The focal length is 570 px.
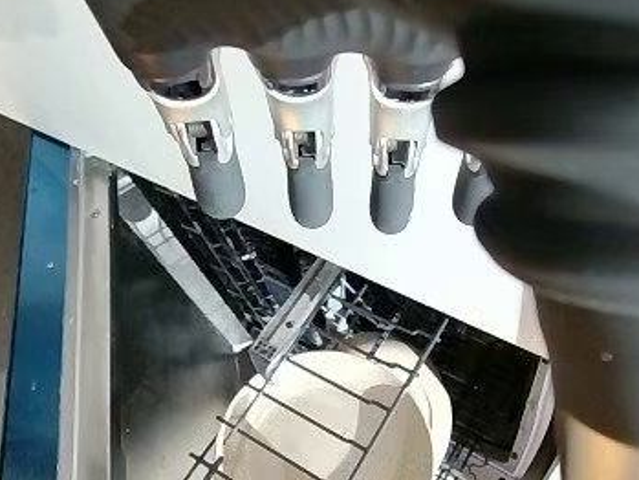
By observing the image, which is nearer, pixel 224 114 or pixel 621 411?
pixel 621 411

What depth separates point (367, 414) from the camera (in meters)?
0.52

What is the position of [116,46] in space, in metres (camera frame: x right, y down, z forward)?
(-0.034, -0.032, 0.107)

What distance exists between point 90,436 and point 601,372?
44.2 centimetres

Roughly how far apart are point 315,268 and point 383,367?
0.12m

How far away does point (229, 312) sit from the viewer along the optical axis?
853 mm

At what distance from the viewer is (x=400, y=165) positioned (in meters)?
0.17

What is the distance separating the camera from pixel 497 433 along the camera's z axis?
0.75 m

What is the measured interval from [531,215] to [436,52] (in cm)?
5.7

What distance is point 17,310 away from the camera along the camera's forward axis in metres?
0.49

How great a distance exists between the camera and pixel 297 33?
91mm

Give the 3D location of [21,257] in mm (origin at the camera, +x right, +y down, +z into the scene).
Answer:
(-265, 18, 536)

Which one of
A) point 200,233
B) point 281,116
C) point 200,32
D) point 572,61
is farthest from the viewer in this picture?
point 200,233

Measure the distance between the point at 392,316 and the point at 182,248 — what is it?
315 millimetres

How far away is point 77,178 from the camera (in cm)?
61.0

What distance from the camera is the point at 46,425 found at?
42.8 centimetres

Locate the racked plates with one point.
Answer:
(339, 453)
